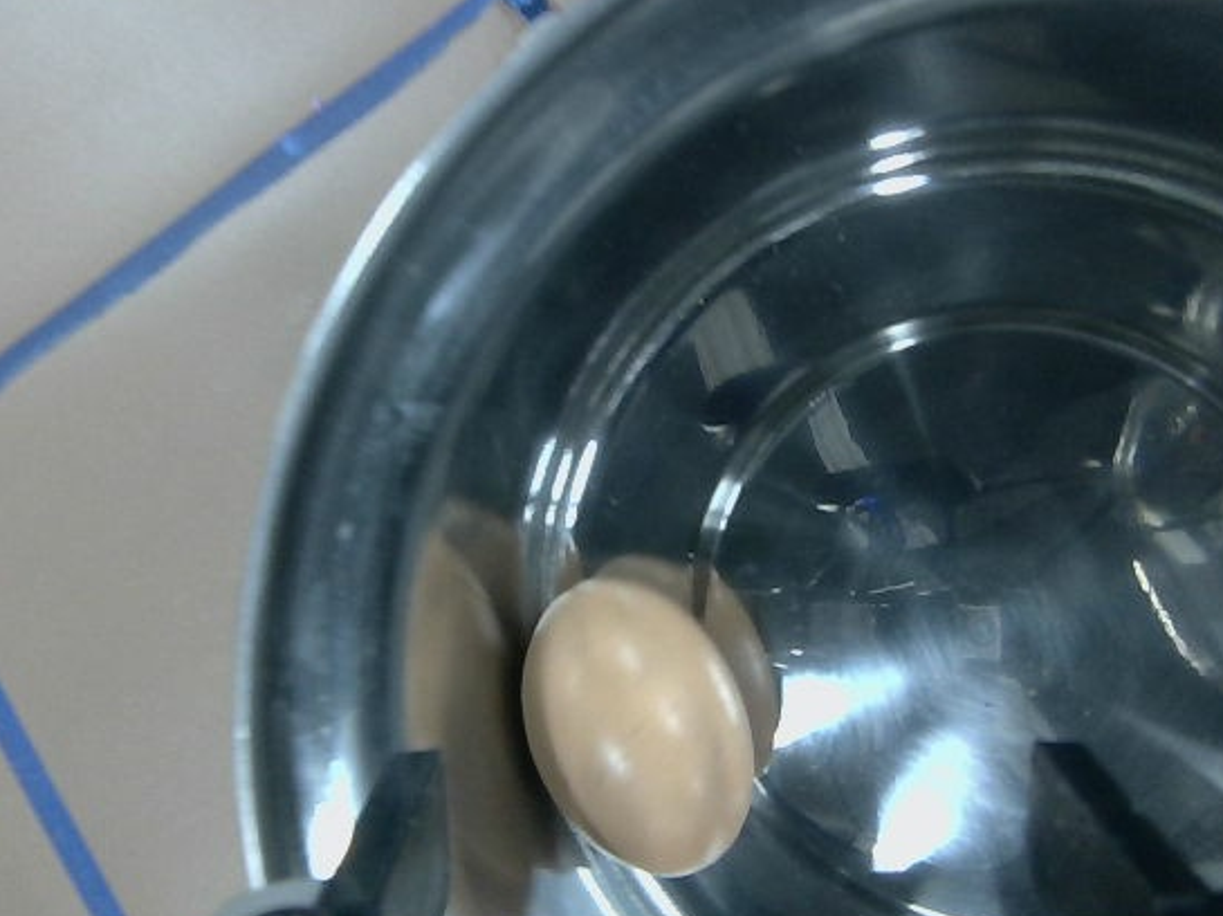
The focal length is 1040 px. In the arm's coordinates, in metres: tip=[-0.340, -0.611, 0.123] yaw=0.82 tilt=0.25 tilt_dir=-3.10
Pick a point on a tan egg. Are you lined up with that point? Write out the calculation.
Tan egg: pixel (636, 726)
Going straight down, the gripper lands at: (763, 689)
Offset right in the image: about -0.022 m
Offset up in the image: about -0.001 m
Image right, in the arm's axes = (cos(yaw), sin(yaw)) = (cos(0.82), sin(0.82)) = (0.682, 0.731)
Image up, in the arm's axes = (-sin(yaw), cos(yaw)) = (-0.731, 0.682)
Move = offset right * image right + offset up * image up = -0.022 * (0.682, 0.731) + (-0.001) * (-0.731, 0.682) = (-0.014, -0.017) m
Target = tip + move = (-0.340, -0.611) + (-0.014, -0.017) = (-0.354, -0.628) m
Length of the move = sqrt((-0.014)^2 + (-0.017)^2) = 0.022 m
Lined up (within 0.02 m)? 0.022 >= 0.02, so no
